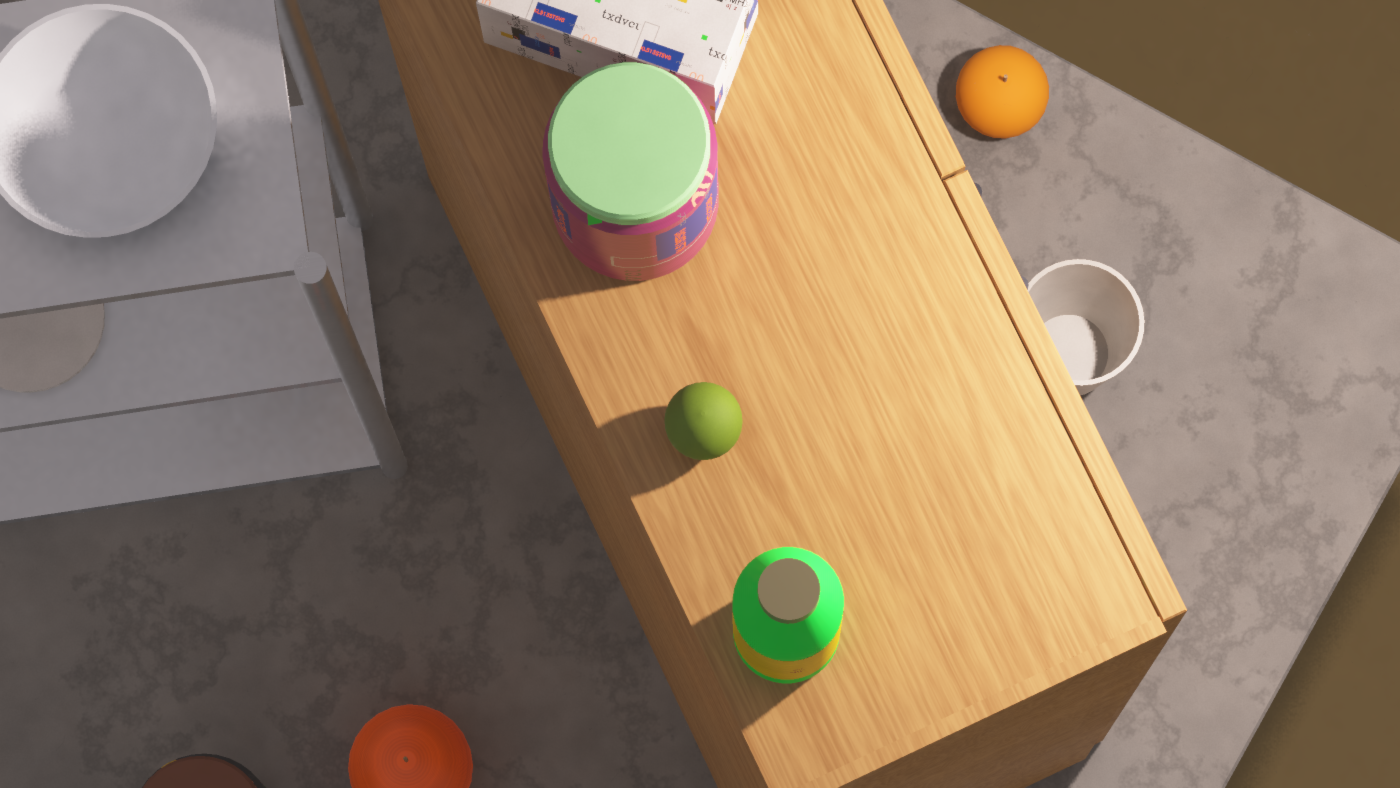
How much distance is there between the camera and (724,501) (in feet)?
7.52

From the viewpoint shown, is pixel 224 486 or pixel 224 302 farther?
pixel 224 486

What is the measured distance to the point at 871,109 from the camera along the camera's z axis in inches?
91.77

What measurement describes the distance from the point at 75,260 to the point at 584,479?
1.555ft

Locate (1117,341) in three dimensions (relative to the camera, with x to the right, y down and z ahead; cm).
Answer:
(26.5, -3.3, 283.8)

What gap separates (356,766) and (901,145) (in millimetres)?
650

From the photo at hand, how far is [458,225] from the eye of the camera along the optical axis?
109.99 inches

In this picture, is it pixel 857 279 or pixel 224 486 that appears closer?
pixel 857 279

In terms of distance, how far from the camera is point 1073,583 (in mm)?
2281

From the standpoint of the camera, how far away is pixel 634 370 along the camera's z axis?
2.31m

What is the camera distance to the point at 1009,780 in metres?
2.71

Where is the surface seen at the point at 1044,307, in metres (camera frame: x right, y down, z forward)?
(0.219, -0.055, 2.841)

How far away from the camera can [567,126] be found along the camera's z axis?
7.213 feet

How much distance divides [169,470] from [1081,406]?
768 mm

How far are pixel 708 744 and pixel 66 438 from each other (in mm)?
481

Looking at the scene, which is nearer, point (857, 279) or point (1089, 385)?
point (857, 279)

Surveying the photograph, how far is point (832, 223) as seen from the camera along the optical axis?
7.609ft

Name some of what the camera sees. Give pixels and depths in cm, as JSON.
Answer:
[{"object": "jar", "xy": [632, 171], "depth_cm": 219.4}, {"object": "cup", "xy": [1089, 319], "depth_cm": 286.9}]
